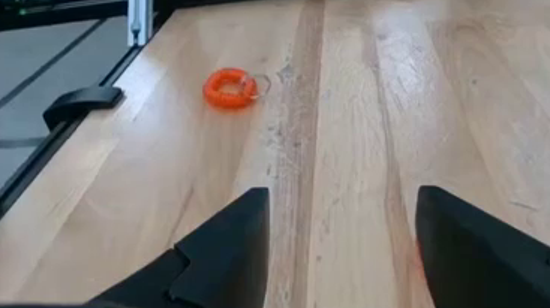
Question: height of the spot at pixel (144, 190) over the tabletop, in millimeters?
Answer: Its height is 0 mm.

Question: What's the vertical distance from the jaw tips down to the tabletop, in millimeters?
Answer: The drop is 94 mm.

